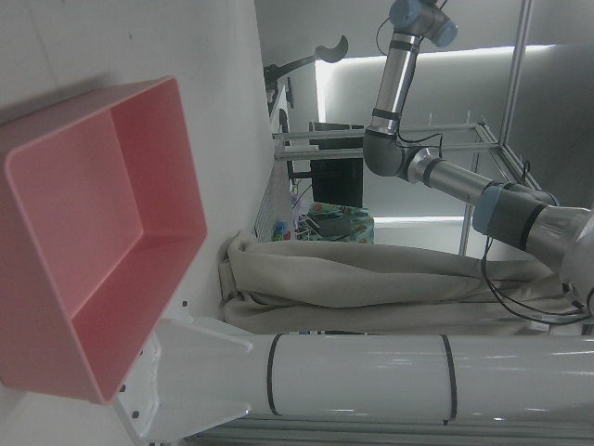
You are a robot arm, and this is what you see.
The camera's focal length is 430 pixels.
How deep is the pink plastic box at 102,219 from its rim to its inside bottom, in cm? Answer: 10
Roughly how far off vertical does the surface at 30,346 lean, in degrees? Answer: 3
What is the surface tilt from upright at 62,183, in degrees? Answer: 90
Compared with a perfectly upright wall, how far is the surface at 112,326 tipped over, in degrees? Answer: 0
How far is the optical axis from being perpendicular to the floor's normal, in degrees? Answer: 7
